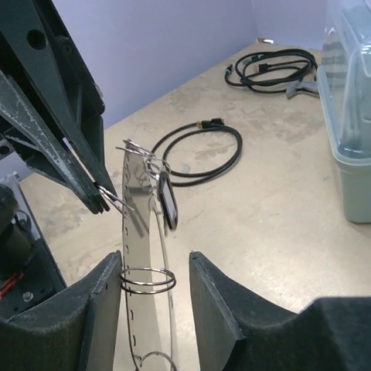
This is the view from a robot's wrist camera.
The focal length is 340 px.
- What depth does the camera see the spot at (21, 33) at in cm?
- 14.4 cm
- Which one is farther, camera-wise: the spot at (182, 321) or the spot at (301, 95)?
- the spot at (301, 95)
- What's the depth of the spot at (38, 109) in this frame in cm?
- 15.1 cm
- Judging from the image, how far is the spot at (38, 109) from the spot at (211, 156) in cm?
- 45.1 cm
